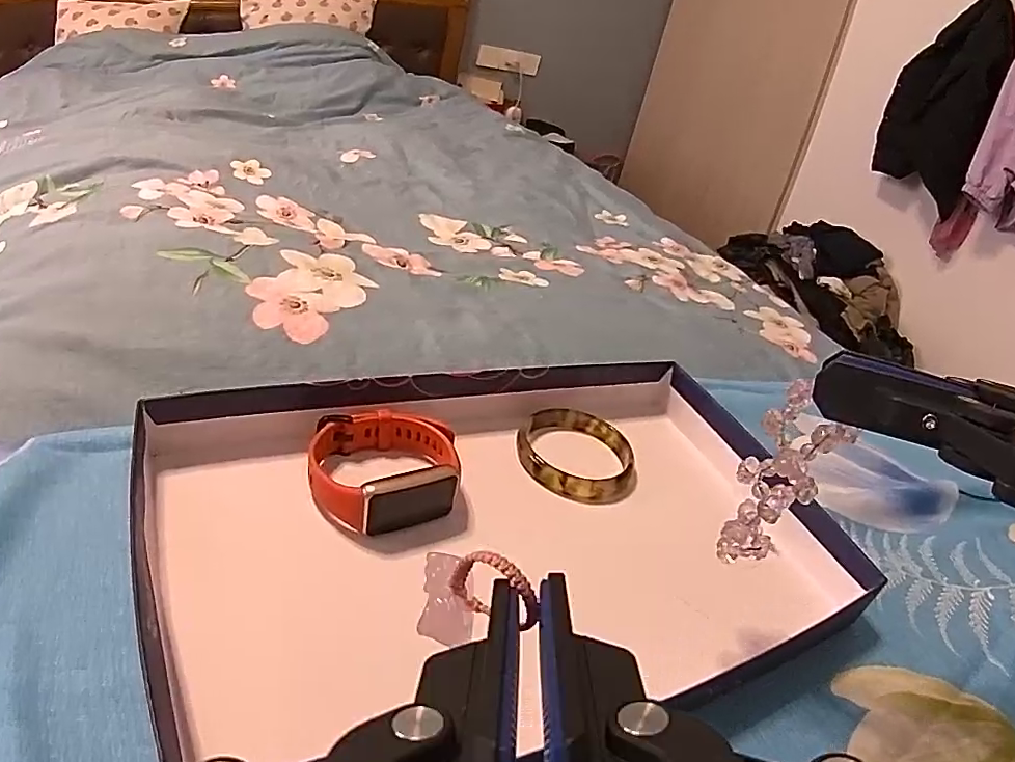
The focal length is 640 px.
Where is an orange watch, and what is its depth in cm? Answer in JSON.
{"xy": [414, 496], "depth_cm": 25.3}
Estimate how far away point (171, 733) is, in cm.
14.6
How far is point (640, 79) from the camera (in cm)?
238.8
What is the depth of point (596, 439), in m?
0.349
